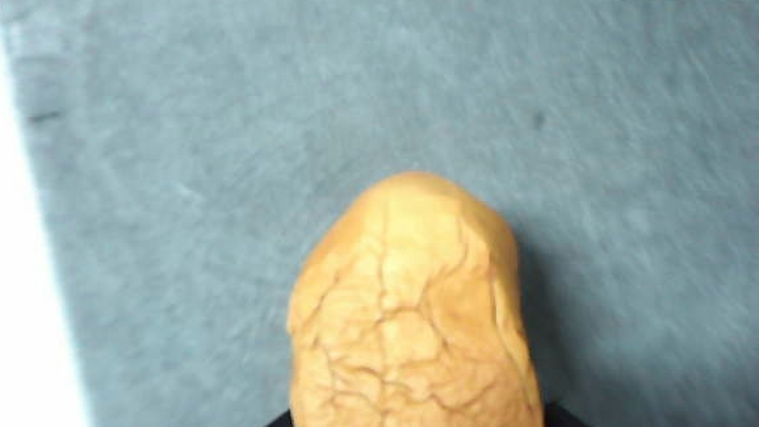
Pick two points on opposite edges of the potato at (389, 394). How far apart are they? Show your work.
Physical size ≈ 4.5 cm
Edges: (291, 410), (532, 371)
Apparent size = √((532 − 291)² + (410 − 371)²) = 244 px
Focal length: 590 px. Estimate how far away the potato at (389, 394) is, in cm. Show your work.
Depth = focal length × physical size / apparent size = 590 × 4.5 / 244 = 10.9 cm
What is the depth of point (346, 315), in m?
0.107
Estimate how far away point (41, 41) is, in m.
0.182
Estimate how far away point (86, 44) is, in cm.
18.0
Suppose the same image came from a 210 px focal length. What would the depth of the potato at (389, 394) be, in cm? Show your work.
Depth = focal length × physical size / apparent size = 210 × 4.5 / 244 = 3.9 cm
